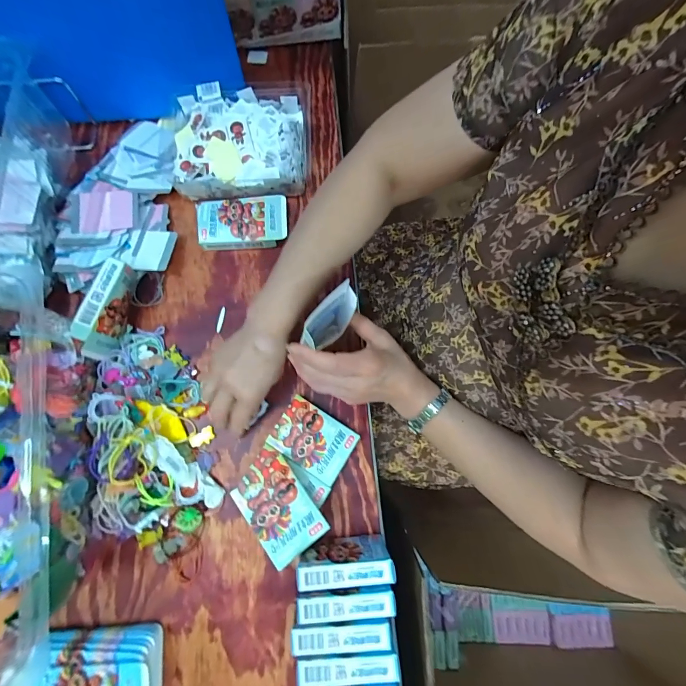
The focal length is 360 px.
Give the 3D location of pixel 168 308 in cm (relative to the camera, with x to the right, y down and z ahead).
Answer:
(-24.1, -4.8, 47.7)

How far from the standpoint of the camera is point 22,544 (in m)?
0.32

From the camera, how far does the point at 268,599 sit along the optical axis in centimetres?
40.6

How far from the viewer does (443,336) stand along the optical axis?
402 mm

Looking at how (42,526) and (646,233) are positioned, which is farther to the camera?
(42,526)

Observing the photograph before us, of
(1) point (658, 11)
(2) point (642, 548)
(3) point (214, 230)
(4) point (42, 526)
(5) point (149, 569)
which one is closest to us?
(1) point (658, 11)

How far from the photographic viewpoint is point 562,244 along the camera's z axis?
22.0 centimetres

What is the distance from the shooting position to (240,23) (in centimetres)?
55.0

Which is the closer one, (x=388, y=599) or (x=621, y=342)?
(x=621, y=342)

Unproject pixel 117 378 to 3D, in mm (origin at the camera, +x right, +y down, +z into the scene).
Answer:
(-283, 43, 433)

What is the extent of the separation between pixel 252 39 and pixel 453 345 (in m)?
0.61

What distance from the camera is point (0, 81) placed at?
461mm

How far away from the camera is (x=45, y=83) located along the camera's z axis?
1.540 ft

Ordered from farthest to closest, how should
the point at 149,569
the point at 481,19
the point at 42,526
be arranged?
the point at 481,19 → the point at 149,569 → the point at 42,526

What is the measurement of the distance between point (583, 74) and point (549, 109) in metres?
0.02

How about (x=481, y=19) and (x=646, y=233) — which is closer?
(x=646, y=233)

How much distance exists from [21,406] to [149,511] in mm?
174

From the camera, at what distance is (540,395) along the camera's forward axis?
24.1 centimetres

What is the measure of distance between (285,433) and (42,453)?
0.807 ft

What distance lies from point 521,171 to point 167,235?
440 millimetres

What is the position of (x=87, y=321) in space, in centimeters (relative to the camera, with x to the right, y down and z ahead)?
(-29.8, -2.6, 39.9)

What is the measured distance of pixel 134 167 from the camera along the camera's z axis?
0.51 metres

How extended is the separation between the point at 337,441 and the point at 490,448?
163mm
